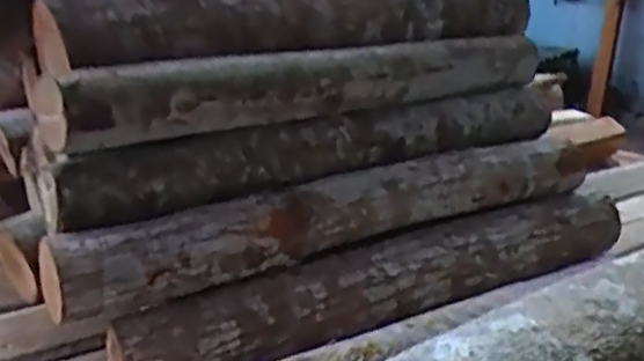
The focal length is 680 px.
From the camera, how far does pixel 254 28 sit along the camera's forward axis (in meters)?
1.167

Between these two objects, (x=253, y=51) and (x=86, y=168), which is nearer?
(x=86, y=168)

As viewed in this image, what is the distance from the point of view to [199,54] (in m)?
1.095

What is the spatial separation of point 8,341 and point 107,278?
37.6 centimetres

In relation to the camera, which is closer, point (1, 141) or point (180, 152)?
point (180, 152)

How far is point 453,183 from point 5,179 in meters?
0.884

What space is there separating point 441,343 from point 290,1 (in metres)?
0.622

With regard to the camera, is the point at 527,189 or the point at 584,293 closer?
the point at 584,293

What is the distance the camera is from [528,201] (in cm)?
144.3

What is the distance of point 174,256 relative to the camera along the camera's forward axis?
3.381ft

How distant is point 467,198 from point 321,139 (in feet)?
1.084

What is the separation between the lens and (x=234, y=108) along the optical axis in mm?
1083

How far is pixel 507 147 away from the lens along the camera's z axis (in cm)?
145.0

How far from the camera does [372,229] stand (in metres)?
1.222

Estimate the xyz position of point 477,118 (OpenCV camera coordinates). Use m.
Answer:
(0.322, -0.128, 1.408)

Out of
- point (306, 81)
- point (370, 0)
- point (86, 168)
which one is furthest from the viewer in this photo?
point (370, 0)

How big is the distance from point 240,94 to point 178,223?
22.7 centimetres

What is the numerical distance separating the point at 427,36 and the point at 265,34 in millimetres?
388

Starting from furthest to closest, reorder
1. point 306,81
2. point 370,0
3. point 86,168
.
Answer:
1. point 370,0
2. point 306,81
3. point 86,168

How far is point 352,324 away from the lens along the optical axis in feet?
3.782

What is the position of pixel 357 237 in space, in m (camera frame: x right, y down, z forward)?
(0.063, 0.102, 1.217)

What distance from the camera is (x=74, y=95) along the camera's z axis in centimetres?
87.7

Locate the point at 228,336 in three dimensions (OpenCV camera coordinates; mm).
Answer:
(-144, 240, 1050)
